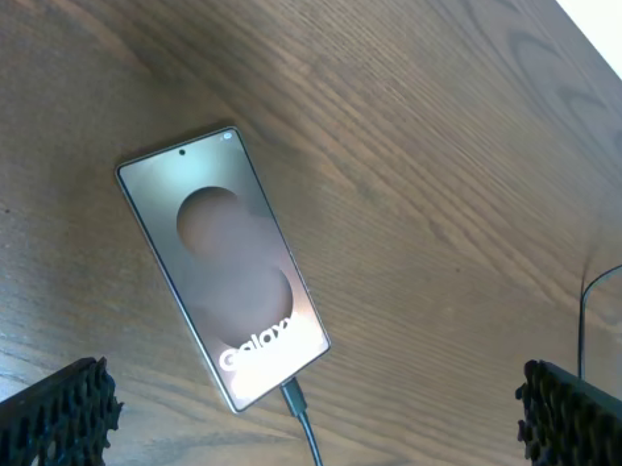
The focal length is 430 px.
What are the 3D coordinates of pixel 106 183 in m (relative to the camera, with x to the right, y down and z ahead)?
(-0.113, -0.027, 0.240)

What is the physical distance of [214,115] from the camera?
27.5 centimetres

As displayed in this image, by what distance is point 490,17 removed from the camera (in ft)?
1.418

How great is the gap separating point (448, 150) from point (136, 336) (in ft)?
0.975

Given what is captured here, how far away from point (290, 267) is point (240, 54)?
14.6 centimetres

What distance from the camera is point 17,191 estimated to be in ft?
0.719

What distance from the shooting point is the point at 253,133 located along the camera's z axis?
288 millimetres

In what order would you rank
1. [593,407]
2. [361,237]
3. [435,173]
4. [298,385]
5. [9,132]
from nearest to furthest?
[593,407], [9,132], [298,385], [361,237], [435,173]

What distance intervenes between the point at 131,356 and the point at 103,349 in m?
0.015

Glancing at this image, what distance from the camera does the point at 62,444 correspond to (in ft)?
0.274

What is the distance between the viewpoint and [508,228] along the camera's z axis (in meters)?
0.425

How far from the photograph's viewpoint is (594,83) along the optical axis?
54.1 centimetres

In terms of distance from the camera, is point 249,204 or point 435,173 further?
point 435,173

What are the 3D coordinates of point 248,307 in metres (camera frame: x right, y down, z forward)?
(-0.039, 0.047, 0.273)

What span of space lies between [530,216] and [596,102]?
0.226m

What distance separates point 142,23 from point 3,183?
12.0 cm

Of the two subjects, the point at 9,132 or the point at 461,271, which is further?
the point at 461,271

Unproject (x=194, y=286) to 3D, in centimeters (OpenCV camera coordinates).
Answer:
(-6.9, 3.2, 25.8)

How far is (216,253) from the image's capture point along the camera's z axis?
263 millimetres

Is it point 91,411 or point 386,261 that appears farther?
point 386,261

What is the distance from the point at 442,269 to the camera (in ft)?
1.223

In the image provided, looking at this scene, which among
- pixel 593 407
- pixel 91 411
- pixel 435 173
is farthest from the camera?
pixel 435 173

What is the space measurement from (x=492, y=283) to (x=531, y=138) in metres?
0.173
